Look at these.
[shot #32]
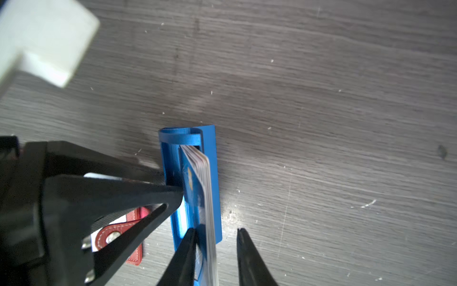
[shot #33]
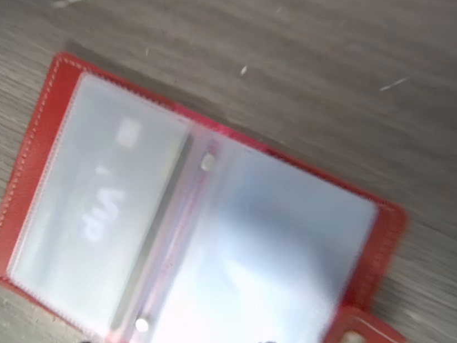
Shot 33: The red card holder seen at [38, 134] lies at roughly 6.4 inches from the camera.
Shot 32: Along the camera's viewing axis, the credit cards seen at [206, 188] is 3.1 inches out.
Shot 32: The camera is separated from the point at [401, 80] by 4.4 inches.
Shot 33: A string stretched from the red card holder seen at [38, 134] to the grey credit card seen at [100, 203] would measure 1.7 inches.
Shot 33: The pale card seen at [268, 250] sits 6.3 inches from the camera.
